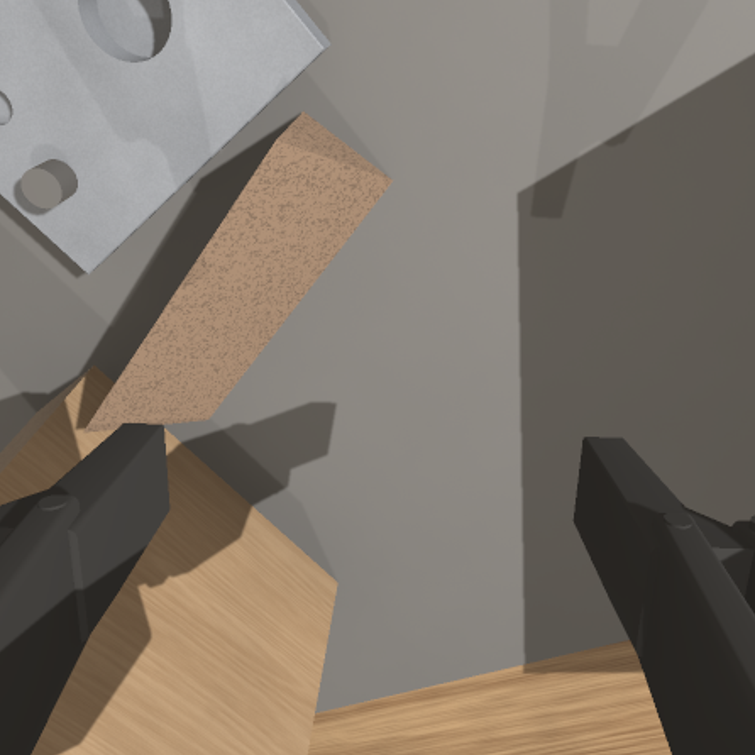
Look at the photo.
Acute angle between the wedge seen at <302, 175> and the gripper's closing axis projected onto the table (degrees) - 54°
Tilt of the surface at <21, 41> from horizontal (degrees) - 0°
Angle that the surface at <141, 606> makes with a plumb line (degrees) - 0°
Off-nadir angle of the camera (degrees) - 32°
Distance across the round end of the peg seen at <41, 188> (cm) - 1.3cm
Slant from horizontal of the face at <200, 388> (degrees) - 49°
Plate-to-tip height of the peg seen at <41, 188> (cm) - 1.1cm
